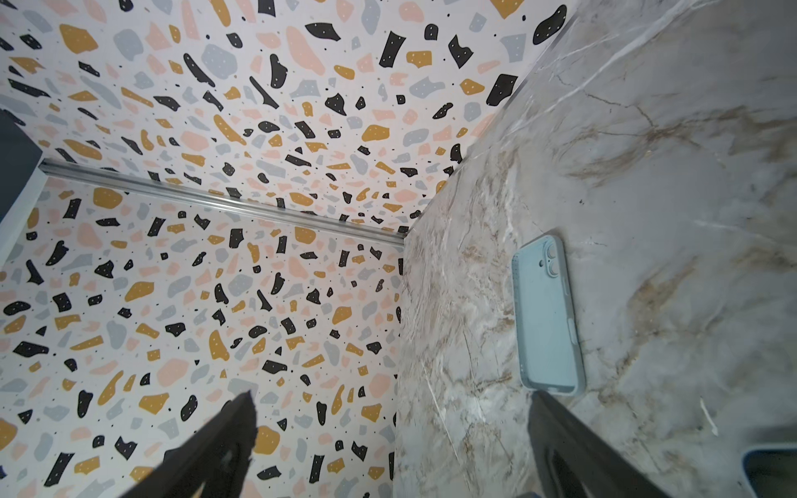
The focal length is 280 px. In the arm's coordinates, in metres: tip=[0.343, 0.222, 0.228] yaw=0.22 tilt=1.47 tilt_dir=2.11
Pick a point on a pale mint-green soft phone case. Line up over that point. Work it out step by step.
Pale mint-green soft phone case: at (549, 351)
Spot straight below the gripper: right of the image
Offset right in the image ≈ -0.114 m
Offset up in the image ≈ 0.100 m
Image right, in the arm's axes = (cos(yaw), sin(yaw)) = (cos(0.22), sin(0.22)) = (0.976, 0.218)
Image up, in the arm's axes = (-sin(yaw), cos(yaw)) = (-0.218, 0.976)
Move = offset right × image right + offset up × image up = -0.114 × (0.976, 0.218) + 0.100 × (-0.218, 0.976) = (-0.133, 0.073) m
Target = tip + move = (0.343, 0.222) + (-0.133, 0.073) = (0.210, 0.295) m
Length of the move = √((-0.133)² + 0.073²) = 0.152 m
Already lined up (within 0.02 m)? 0.152 ≥ 0.02, so no
